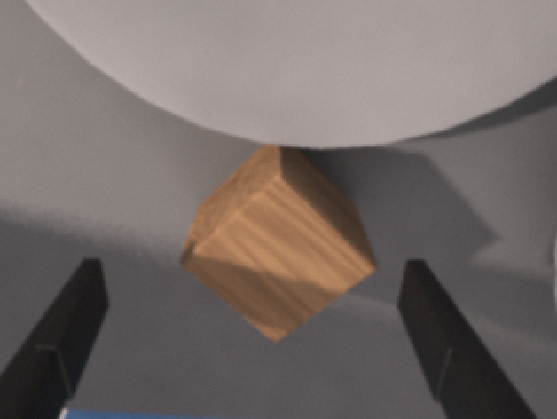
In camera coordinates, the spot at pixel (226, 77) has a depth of 15.3 centimetres.
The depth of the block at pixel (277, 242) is 14.7 centimetres.
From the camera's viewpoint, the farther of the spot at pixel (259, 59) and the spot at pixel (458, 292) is the spot at pixel (458, 292).
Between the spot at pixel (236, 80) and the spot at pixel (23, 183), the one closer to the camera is the spot at pixel (236, 80).
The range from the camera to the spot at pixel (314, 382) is 23.3 centimetres.
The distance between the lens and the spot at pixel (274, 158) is 15.4 centimetres.
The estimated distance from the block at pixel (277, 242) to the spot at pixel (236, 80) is 5.3 centimetres.
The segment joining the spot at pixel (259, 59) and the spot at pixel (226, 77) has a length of 1.2 centimetres.
